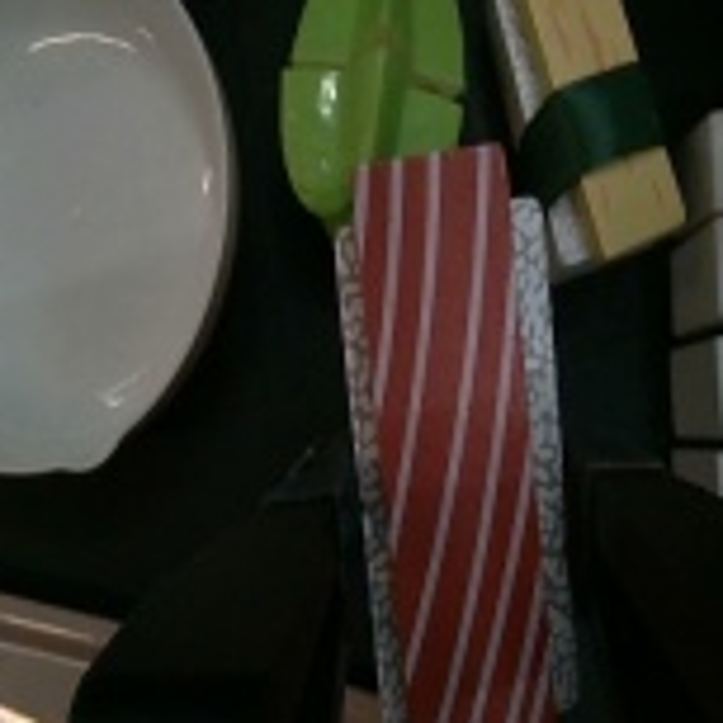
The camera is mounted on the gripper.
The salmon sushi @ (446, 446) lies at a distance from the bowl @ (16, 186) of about seventeen centimetres.
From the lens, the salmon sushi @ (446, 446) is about twelve centimetres away.
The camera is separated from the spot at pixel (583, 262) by twenty-one centimetres.
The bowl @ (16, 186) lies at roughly twenty-three centimetres from the camera.
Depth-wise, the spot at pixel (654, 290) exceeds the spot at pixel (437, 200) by twelve centimetres.
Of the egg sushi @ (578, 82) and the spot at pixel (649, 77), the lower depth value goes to the egg sushi @ (578, 82).
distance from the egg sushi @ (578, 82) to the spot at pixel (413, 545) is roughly thirteen centimetres
